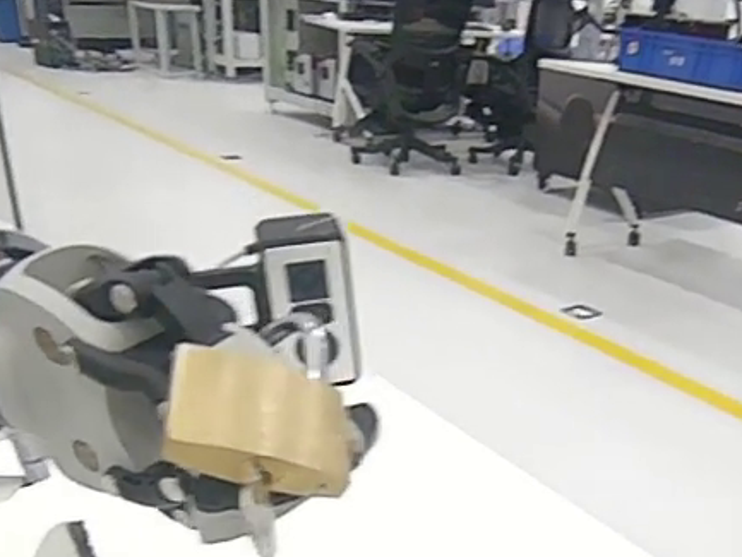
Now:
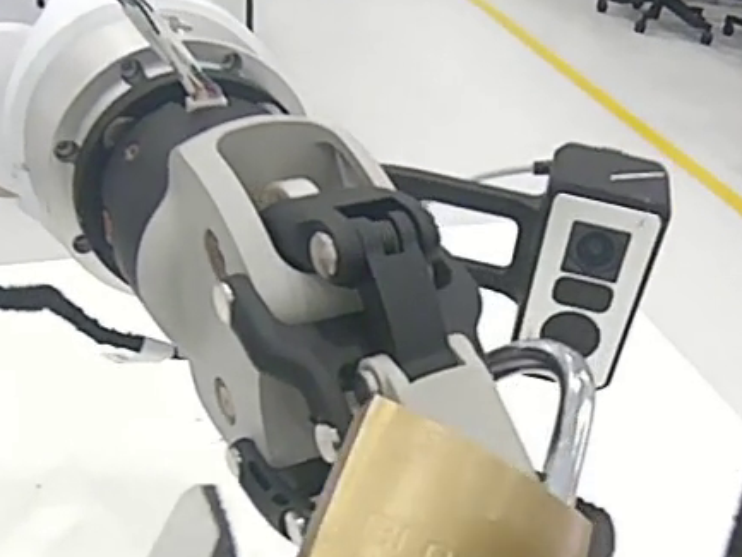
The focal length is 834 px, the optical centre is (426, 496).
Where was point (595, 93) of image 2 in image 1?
[367, 235]
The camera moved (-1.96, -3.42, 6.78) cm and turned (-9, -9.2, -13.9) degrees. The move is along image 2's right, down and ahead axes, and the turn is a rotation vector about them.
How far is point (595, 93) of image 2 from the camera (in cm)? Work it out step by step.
In image 1: (367, 235)
Lens distortion: small
Corrected for the turn = (367, 235) rotated by (9, 9.2, 13.9) degrees = (587, 90)
Shift in x = 587 - 595 = -8 px, too small to triangulate
Estimated depth ≈ 347.5 cm
